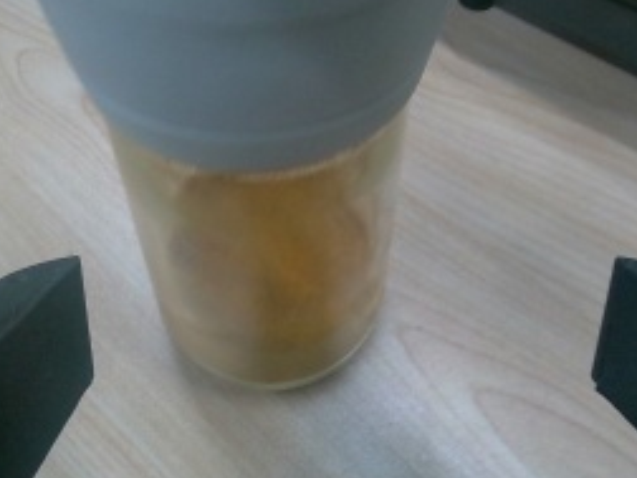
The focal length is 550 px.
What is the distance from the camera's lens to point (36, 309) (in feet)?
0.25

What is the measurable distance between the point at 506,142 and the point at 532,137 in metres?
0.01

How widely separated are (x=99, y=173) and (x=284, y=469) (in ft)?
0.39

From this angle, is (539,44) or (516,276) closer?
(516,276)

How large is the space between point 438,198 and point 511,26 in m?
0.10

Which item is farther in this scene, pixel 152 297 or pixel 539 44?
pixel 539 44

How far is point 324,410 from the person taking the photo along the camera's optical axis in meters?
0.15

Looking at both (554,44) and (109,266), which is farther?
(554,44)

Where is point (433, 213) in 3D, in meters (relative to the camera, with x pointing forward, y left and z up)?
(0.190, -0.039, 0.009)

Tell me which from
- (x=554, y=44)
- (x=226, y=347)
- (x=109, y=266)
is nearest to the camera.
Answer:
(x=226, y=347)

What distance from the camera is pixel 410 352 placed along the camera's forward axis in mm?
163

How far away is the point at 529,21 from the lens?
24.1cm

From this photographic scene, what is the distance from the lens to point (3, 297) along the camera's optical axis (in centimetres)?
7.6

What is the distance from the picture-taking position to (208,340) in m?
0.14

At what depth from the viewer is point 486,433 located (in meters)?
0.15

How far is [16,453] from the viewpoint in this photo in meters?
0.07

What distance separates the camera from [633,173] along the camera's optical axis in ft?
0.66

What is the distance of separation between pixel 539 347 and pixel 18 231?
0.560 feet

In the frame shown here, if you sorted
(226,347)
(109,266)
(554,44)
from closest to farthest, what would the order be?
(226,347), (109,266), (554,44)

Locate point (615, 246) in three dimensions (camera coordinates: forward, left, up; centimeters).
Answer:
(18.5, -9.8, -0.3)

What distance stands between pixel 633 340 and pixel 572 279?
0.10 m

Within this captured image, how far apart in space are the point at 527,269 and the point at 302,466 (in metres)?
0.09

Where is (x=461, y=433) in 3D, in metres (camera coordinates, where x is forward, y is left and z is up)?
(0.152, -0.039, -0.053)
